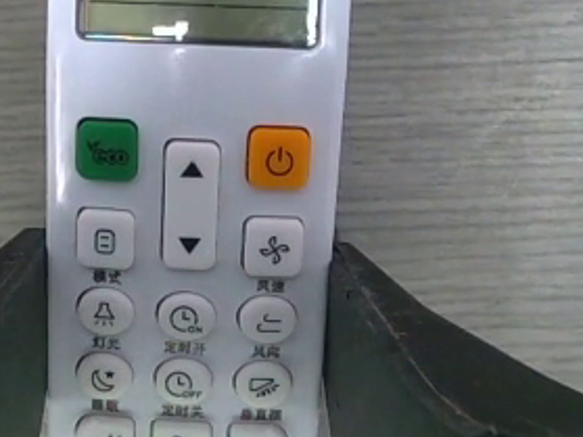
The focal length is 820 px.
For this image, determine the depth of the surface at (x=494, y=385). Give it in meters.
0.087 m
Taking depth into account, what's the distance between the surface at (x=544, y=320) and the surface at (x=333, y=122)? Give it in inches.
2.5 in
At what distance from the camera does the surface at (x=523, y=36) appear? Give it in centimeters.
14.3 cm
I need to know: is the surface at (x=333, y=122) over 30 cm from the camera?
Nope
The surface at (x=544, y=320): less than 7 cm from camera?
Nope
